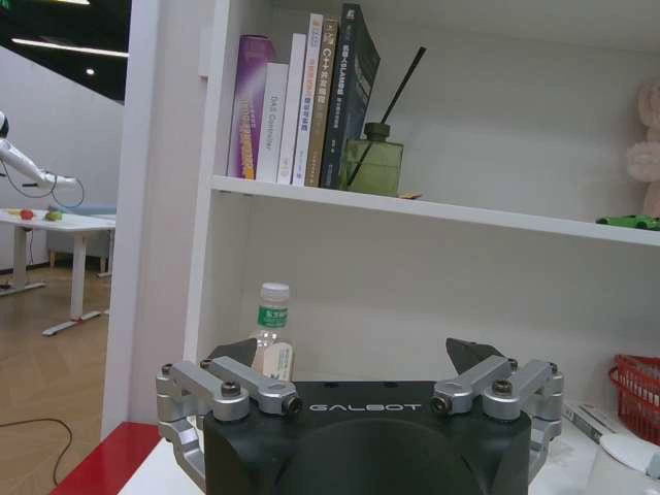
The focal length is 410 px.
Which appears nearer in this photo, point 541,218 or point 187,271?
point 541,218

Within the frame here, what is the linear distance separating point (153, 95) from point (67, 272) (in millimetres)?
4484

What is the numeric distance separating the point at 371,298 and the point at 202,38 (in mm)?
591

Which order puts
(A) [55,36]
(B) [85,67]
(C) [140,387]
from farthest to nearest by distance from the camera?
(B) [85,67] → (A) [55,36] → (C) [140,387]

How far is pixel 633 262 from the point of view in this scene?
768mm

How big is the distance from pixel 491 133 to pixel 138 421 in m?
0.910

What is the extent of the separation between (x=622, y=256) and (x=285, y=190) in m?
0.661

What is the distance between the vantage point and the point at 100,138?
179.94 inches

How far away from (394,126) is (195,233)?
42.2 centimetres

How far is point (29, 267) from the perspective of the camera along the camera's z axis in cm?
441.9

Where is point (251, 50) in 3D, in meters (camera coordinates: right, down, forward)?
(-0.115, -0.290, 0.574)

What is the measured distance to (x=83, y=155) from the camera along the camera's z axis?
4432 millimetres

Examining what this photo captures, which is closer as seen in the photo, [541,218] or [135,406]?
[541,218]

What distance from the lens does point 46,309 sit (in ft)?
10.582

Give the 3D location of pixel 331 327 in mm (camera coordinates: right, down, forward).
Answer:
(-1, 145, 798)

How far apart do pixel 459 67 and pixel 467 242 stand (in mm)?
323

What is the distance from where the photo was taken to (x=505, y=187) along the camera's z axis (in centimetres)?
75.9

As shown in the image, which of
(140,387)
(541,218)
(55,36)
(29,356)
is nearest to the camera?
(541,218)

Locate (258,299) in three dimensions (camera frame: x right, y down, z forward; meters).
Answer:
(-0.145, 0.090, 0.798)

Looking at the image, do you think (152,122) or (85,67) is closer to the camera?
(152,122)

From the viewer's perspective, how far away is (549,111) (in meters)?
0.742

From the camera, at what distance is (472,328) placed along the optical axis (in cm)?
79.0

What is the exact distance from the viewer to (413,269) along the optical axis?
78.2 centimetres
